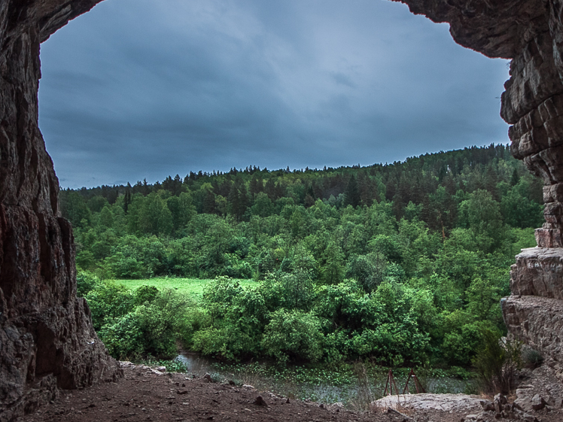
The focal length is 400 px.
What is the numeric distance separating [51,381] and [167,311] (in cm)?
1749

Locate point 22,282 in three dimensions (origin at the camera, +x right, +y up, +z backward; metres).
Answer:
(-3.33, -0.94, -5.48)

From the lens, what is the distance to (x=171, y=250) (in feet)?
134

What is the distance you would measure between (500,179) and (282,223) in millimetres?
38789

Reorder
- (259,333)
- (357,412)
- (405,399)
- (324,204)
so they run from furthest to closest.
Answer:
(324,204) > (259,333) > (405,399) > (357,412)

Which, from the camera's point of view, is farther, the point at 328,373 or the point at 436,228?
the point at 436,228

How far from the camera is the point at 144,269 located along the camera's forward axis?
38383 mm

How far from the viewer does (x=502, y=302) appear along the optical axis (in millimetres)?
12138

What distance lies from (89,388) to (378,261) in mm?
27097

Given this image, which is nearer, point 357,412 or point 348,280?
point 357,412

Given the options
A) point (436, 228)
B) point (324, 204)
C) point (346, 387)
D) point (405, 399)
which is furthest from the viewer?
point (324, 204)

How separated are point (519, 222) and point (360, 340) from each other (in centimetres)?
3436

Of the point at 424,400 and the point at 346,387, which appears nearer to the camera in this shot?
the point at 424,400

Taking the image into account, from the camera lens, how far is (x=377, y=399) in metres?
12.9

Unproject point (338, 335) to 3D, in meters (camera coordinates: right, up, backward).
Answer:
(3.37, -7.24, -22.77)

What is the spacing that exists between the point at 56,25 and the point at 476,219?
4533 centimetres

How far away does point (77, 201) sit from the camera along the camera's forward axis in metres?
74.5

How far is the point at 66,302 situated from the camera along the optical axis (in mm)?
6477

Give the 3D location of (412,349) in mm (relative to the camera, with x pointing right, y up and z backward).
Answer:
(7666, -8040, -22481)

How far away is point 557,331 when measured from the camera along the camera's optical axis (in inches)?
362

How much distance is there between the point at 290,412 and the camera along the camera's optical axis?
236 inches

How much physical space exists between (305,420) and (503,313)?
952 cm

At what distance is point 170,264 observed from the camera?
40.0m
